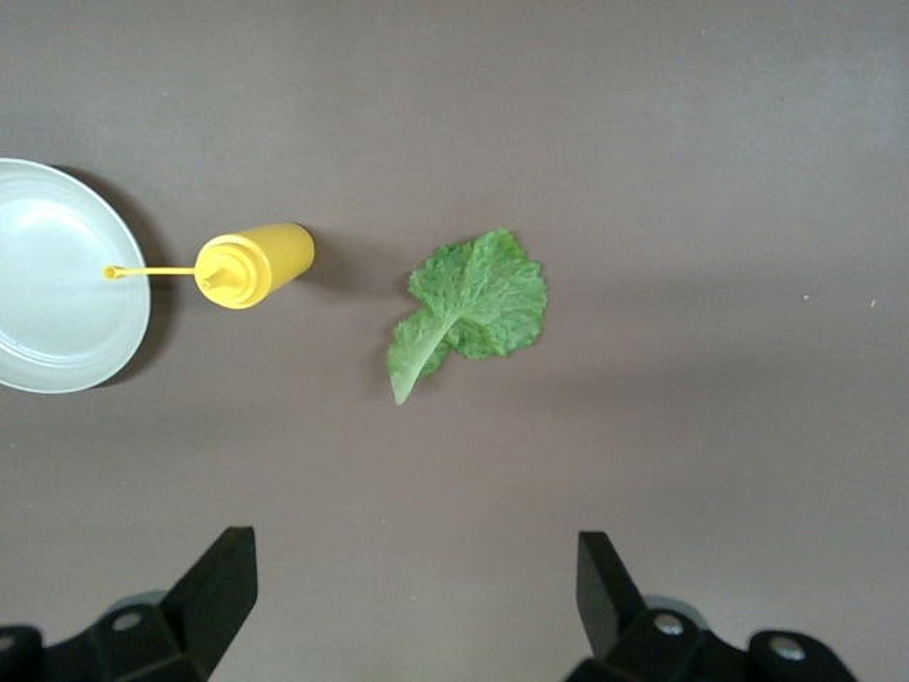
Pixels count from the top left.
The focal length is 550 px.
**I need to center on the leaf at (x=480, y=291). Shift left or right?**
Right

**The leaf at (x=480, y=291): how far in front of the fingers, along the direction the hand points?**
325 millimetres

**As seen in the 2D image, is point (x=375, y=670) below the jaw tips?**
Yes

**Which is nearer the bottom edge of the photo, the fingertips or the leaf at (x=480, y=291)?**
The fingertips

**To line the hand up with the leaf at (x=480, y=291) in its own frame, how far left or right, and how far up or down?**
Right: 34 millimetres / up: 67 millimetres

